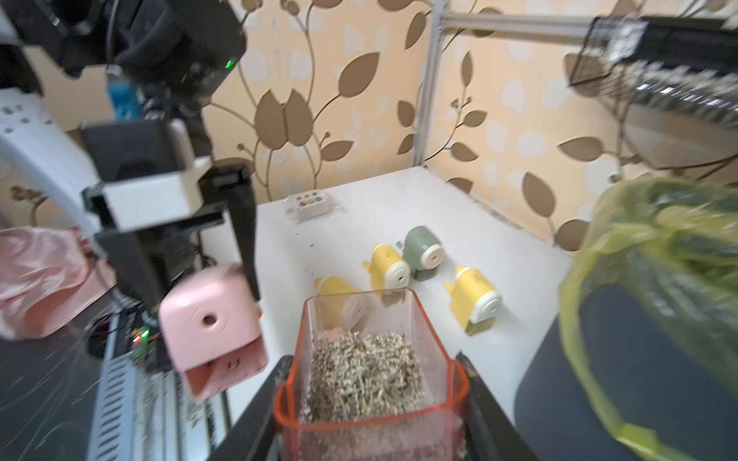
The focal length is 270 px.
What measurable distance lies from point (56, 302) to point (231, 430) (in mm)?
574

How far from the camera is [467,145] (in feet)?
2.58

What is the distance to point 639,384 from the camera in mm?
179

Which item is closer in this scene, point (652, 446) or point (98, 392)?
point (652, 446)

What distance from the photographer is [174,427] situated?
32.5cm

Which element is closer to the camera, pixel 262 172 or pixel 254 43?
pixel 254 43

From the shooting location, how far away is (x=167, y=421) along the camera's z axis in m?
0.33

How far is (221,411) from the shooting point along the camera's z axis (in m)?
0.34

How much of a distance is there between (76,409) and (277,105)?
60.6 cm

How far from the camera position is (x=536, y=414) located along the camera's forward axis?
0.28m

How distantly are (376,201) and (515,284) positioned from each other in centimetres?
38.2

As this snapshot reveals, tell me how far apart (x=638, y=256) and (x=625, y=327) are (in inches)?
2.00

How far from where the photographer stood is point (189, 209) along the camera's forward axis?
130 millimetres

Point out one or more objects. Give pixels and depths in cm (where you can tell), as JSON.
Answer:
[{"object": "loaded tray", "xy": [369, 419]}, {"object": "pink sharpener", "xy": [213, 331], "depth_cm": 18.1}, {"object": "shavings", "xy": [365, 372]}]

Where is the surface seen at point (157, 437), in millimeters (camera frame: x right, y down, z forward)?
(-243, 221, 317)

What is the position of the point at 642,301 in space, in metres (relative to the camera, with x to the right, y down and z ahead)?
(0.176, 0.043, 0.170)

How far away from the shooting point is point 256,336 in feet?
0.64

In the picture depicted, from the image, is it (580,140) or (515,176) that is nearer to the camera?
(580,140)
